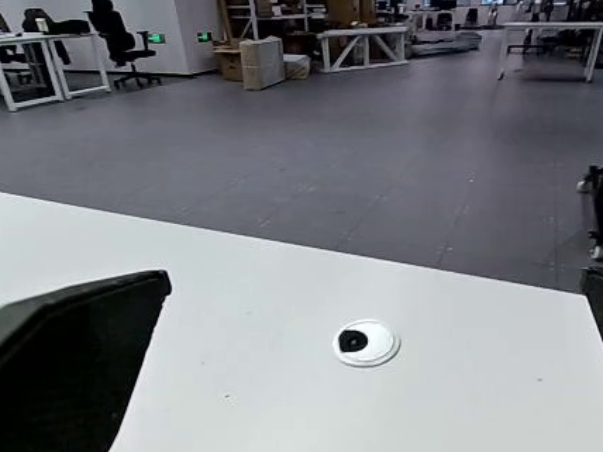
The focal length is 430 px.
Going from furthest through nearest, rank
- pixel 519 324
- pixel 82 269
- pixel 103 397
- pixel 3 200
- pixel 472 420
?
pixel 3 200 → pixel 82 269 → pixel 519 324 → pixel 472 420 → pixel 103 397

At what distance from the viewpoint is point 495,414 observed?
26.9 centimetres

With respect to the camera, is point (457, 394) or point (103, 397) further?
point (457, 394)

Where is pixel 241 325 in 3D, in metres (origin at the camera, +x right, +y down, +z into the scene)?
(-0.053, 0.090, 0.390)

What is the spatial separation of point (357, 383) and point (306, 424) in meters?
0.05

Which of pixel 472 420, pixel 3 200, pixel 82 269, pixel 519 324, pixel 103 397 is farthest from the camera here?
pixel 3 200

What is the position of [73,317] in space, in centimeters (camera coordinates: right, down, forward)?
(-3.5, 1.5, 7.3)

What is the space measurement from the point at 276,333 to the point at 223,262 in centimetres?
14.5

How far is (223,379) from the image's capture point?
0.34 m

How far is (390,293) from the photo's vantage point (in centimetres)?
40.7

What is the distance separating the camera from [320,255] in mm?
488

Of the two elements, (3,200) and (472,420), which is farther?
(3,200)

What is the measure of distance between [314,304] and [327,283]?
1.43 inches

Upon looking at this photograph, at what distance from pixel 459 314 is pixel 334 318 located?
114mm

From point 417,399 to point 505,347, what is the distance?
9.3 cm

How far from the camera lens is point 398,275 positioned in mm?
436

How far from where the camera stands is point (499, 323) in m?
0.35

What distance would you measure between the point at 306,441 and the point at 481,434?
11.5 centimetres

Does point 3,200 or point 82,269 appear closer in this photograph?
point 82,269

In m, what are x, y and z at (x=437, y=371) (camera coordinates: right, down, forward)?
(0.104, 0.112, 0.311)

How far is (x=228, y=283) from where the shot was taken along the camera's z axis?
0.46 meters

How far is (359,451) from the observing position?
0.859 ft

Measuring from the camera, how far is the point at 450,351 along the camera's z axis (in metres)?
0.33
